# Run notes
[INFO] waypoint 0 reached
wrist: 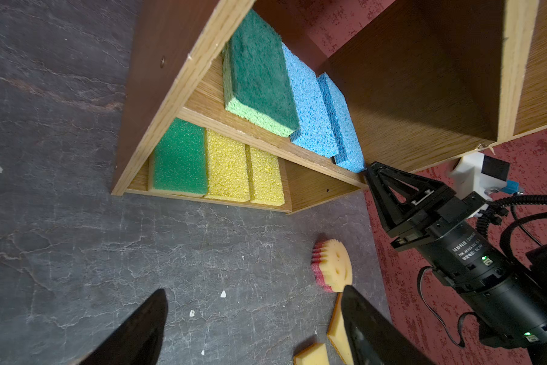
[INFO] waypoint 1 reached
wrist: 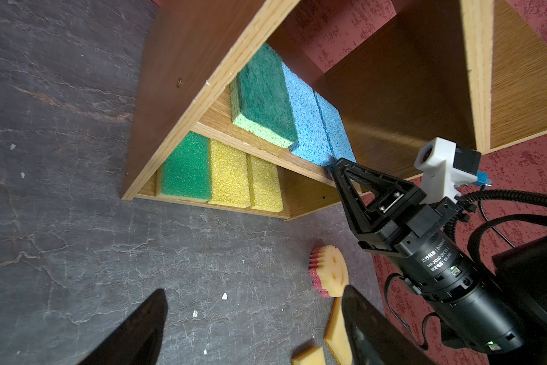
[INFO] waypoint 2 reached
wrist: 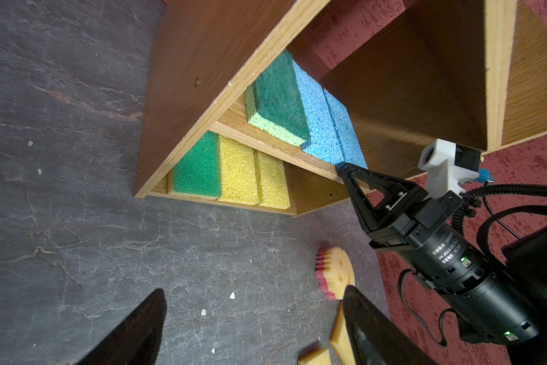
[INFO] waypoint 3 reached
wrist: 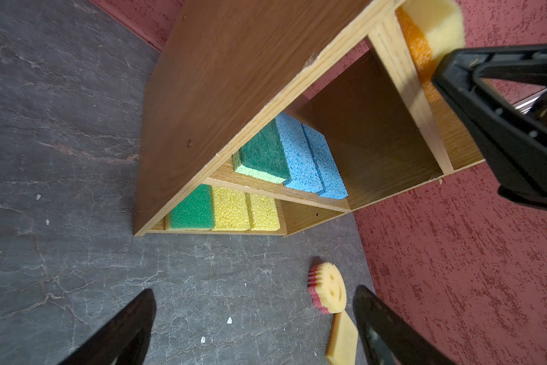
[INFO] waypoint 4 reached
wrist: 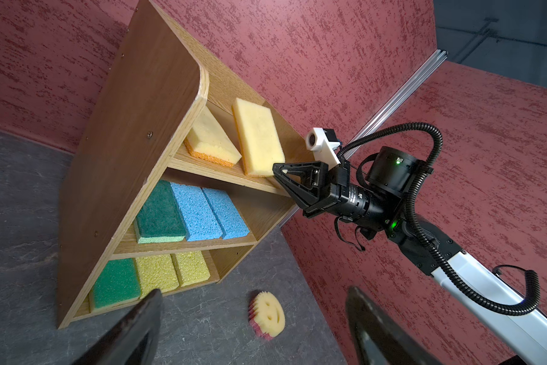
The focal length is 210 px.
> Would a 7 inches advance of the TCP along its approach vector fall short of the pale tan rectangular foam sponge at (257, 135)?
yes
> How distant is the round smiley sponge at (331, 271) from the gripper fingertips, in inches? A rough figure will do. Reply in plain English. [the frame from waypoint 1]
16 inches in a straight line.
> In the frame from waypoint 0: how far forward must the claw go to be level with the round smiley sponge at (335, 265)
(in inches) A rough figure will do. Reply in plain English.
10 inches more.
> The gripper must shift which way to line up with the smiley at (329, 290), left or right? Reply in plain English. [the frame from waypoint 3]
Right, judging by the image.
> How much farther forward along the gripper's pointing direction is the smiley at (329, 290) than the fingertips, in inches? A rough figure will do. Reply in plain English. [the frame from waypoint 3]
Approximately 10 inches.
